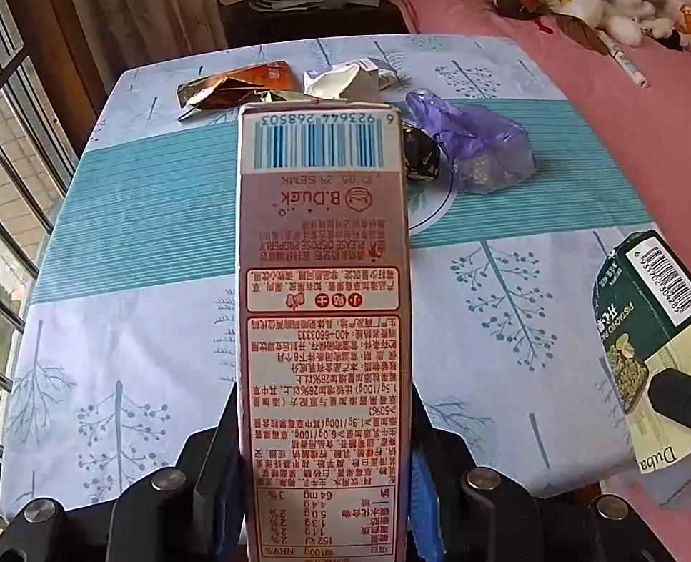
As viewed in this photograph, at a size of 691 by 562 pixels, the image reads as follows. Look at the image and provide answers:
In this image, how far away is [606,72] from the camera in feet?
2.874

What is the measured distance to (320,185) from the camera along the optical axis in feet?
0.304

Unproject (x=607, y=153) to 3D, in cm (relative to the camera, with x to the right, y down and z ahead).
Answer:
(32.7, -15.8, 46.3)

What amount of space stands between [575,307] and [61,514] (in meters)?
0.374

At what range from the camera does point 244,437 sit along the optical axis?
0.282 ft

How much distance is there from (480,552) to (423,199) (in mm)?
373

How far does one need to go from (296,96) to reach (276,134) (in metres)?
0.352

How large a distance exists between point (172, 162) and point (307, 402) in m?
0.441

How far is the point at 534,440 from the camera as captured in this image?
277mm

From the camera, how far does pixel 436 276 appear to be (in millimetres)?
359

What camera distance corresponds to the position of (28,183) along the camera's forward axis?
716 millimetres

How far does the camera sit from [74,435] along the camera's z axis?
0.281 m

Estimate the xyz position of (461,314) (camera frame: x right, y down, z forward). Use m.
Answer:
(0.091, 0.026, 0.338)

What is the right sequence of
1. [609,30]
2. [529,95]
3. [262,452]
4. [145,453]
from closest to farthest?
[262,452], [145,453], [529,95], [609,30]

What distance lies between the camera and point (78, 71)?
76.0 centimetres

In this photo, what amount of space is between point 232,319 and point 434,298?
0.161 metres

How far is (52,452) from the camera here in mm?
271

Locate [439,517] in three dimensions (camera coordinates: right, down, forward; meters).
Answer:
(0.017, 0.041, 0.069)

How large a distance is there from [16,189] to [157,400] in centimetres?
67.9

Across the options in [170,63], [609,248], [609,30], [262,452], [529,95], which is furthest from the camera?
[609,30]

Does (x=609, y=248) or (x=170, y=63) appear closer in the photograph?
(x=609, y=248)

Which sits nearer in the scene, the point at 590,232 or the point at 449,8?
the point at 590,232

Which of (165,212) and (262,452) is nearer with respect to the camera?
(262,452)
